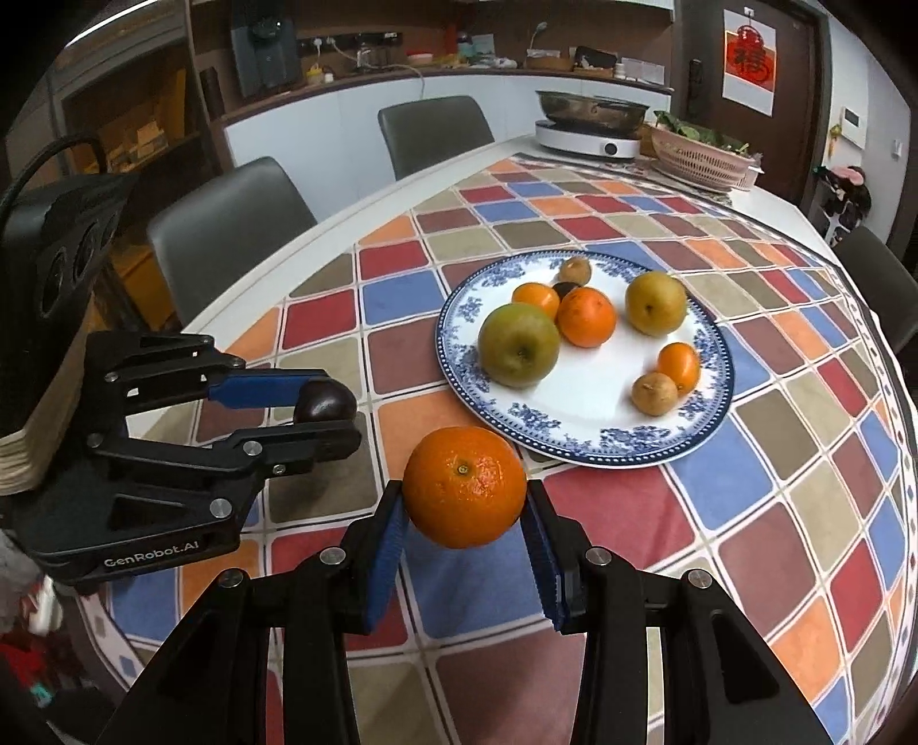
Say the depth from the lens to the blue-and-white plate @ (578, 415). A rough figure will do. around 20cm
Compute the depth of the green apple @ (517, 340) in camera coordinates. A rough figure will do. around 19cm
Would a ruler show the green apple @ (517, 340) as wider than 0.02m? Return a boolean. true
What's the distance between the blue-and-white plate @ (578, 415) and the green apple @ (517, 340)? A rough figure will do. around 6cm
